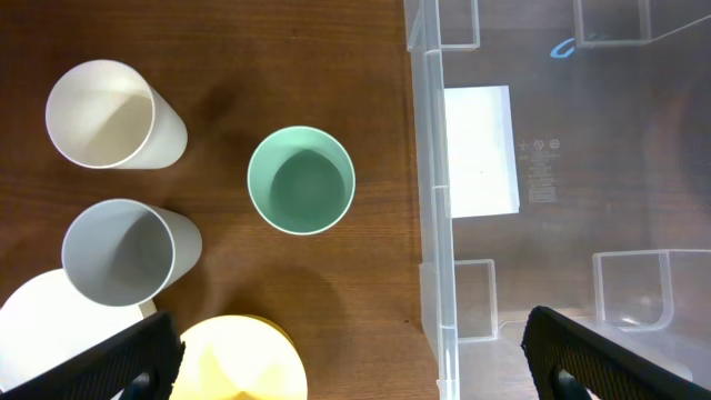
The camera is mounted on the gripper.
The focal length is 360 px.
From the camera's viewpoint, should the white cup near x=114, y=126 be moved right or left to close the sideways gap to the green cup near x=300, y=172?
right
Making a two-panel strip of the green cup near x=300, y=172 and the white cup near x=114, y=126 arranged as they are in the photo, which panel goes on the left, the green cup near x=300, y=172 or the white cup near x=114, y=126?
the white cup
